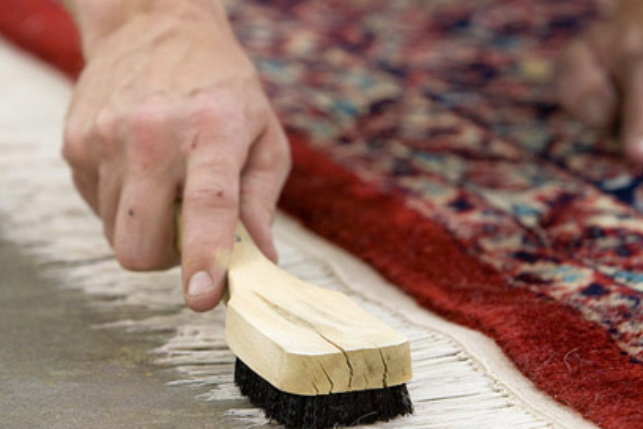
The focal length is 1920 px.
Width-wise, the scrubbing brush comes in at five centimetres.
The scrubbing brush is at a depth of sixty-nine centimetres.
